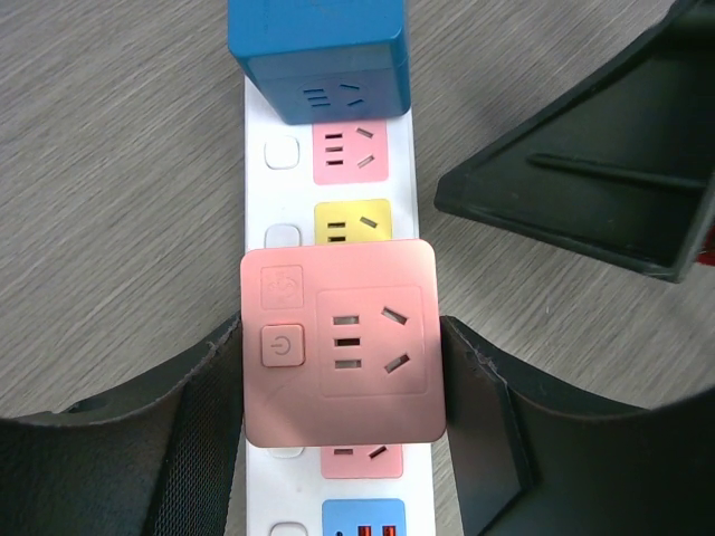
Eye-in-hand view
Q: Which one is farther, camera-wise: the point at x=638, y=87 or the point at x=488, y=55?
A: The point at x=488, y=55.
Q: The point at x=154, y=451 and the point at x=619, y=26: which one is nearer to the camera?
A: The point at x=154, y=451.
Q: Guess how far the point at x=205, y=382 is from the lens. (in metres)
A: Approx. 0.096 m.
Q: I want to know how far the point at x=154, y=451 is from the point at x=488, y=55. (in metres)
A: Approx. 0.269 m.
Q: Find the real distance, not the image one, between the point at x=619, y=26 and the point at x=291, y=252. (in metres)
A: Approx. 0.281 m.
Q: need distance the point at x=110, y=400 to the point at x=205, y=382
(in metres)
A: Approx. 0.022 m.
Q: whats closer to the camera the point at x=291, y=252 or the point at x=110, y=400
A: The point at x=110, y=400.
